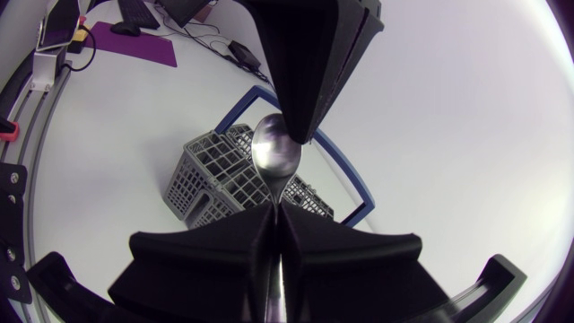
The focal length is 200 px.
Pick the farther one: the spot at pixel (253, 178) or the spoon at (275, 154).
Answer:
The spot at pixel (253, 178).
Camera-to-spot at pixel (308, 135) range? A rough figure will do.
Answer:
Roughly 10 cm.
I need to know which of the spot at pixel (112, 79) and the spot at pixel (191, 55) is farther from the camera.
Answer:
The spot at pixel (191, 55).
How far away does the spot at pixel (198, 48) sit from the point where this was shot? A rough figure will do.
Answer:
Roughly 81 cm.
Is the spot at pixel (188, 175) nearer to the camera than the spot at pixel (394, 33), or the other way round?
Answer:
The spot at pixel (188, 175).
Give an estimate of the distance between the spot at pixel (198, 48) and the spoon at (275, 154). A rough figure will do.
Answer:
Roughly 93 cm.
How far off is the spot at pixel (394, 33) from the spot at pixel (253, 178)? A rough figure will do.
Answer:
Roughly 84 cm.
